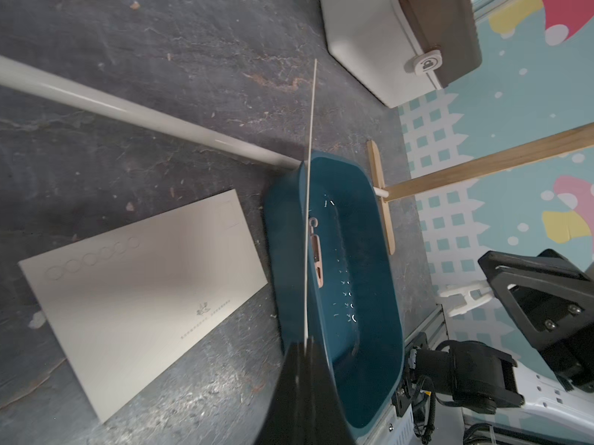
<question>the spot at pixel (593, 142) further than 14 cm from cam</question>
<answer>Yes.</answer>
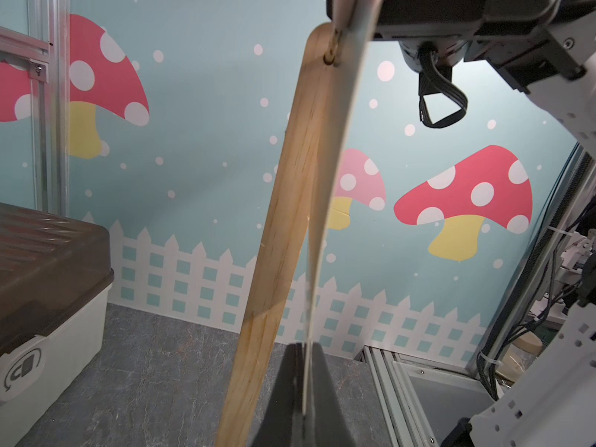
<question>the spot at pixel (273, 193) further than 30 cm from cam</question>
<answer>No.</answer>
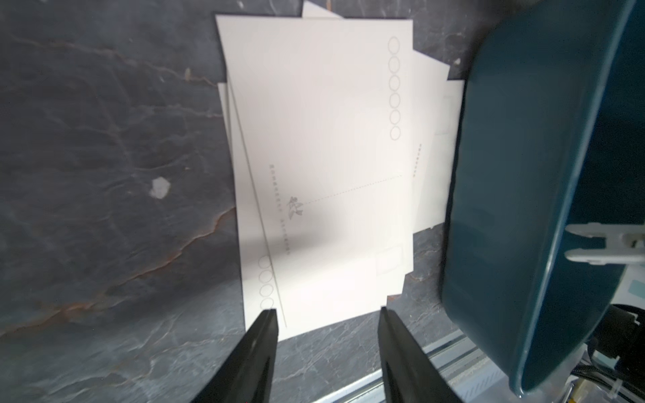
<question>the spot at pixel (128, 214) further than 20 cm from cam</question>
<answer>No.</answer>
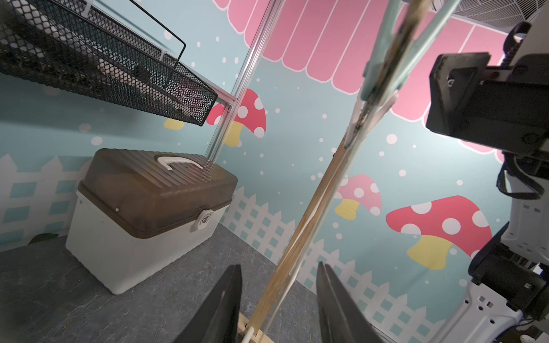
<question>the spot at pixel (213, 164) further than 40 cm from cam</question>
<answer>Yes.</answer>
